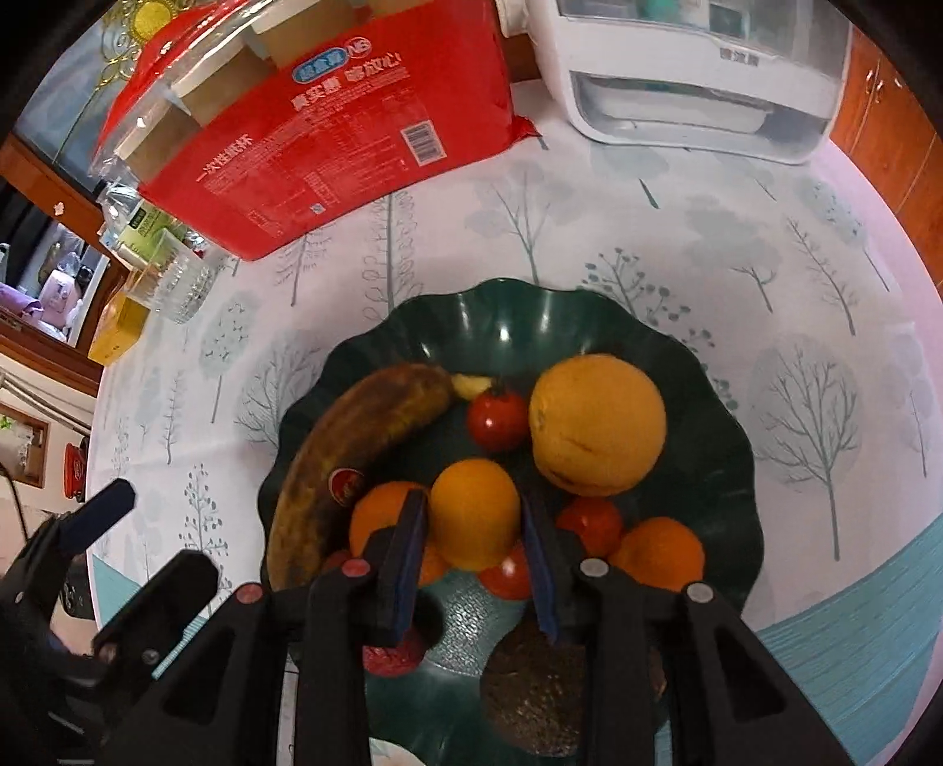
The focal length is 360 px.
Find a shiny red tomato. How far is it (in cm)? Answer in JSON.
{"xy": [497, 418], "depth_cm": 14.6}
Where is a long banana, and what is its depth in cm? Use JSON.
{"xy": [347, 454], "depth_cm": 15.1}
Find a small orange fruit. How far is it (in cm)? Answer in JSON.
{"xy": [475, 513], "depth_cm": 10.5}
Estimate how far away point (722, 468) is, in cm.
11.9
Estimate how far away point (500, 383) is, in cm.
15.3
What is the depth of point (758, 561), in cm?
10.0
